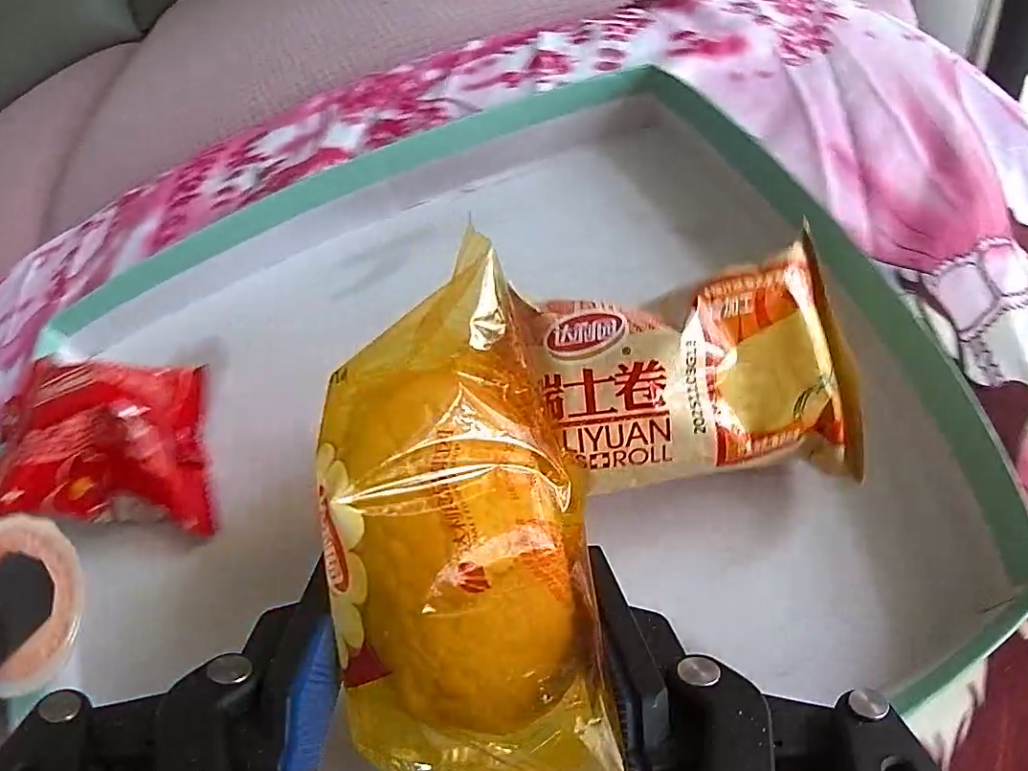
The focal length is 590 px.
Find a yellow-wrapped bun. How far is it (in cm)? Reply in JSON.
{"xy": [457, 524], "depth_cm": 9.7}
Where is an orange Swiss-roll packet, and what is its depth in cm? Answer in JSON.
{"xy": [696, 398], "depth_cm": 11.5}
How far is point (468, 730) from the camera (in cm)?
9.3
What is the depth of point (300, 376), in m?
0.201
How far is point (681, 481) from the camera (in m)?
0.150
